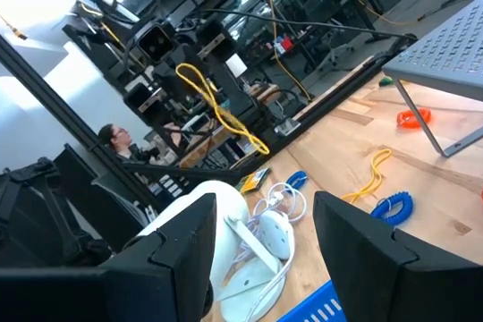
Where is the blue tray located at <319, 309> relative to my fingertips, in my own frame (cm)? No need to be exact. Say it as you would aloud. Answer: right by five centimetres, down by fifteen centimetres, forward by nine centimetres
